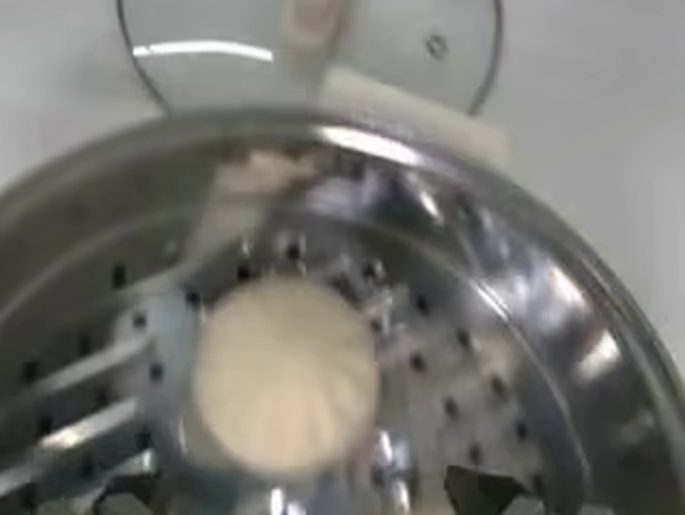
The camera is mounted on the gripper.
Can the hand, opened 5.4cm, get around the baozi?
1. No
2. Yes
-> 1
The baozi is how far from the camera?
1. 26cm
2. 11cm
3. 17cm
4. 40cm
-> 1
